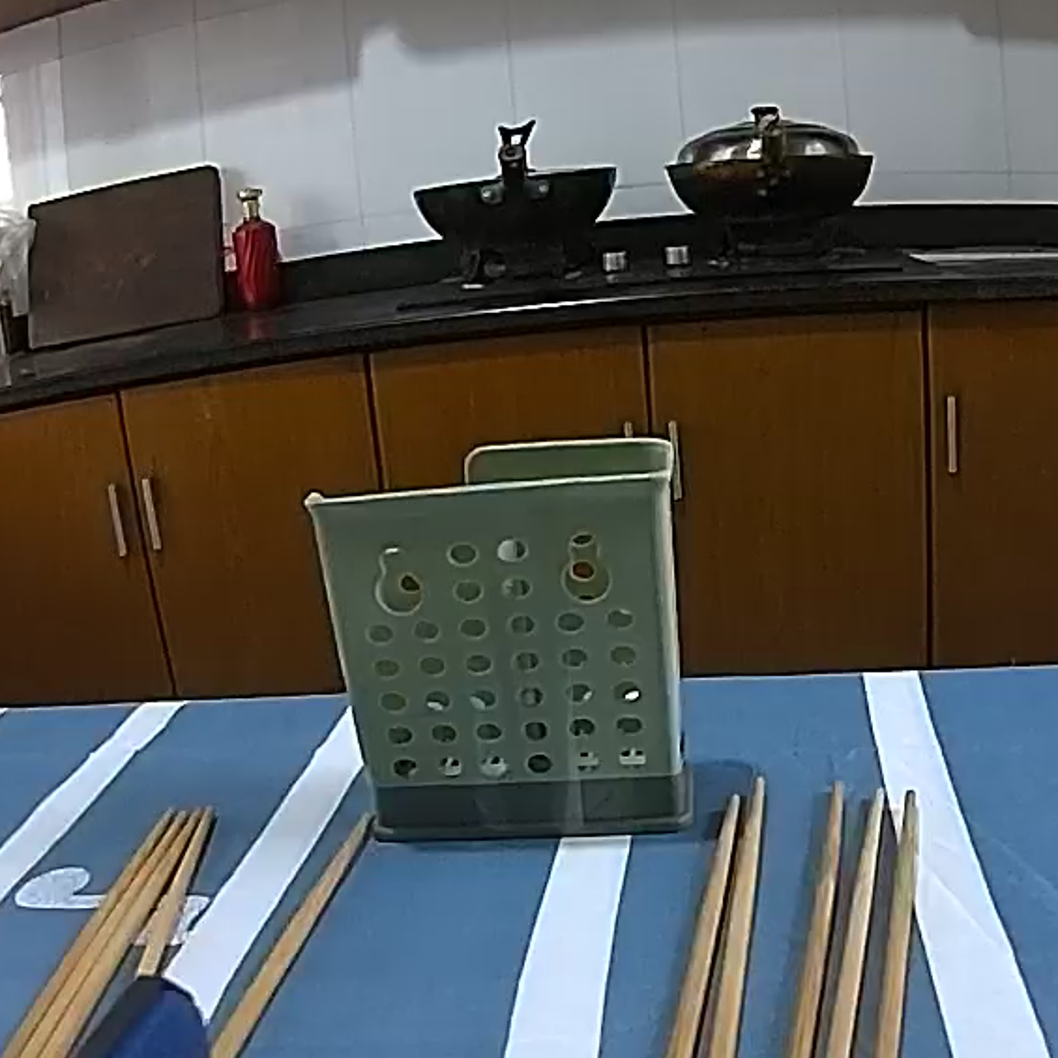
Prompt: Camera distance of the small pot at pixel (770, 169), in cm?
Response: ~156.1 centimetres

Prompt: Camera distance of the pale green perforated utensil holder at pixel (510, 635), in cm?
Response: ~41.5 centimetres

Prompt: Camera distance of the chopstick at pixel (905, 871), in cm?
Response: ~39.8 centimetres

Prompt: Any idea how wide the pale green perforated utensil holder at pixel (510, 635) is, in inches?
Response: ~5.0 inches

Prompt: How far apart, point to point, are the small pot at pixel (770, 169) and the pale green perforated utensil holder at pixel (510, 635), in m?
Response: ~1.362 metres

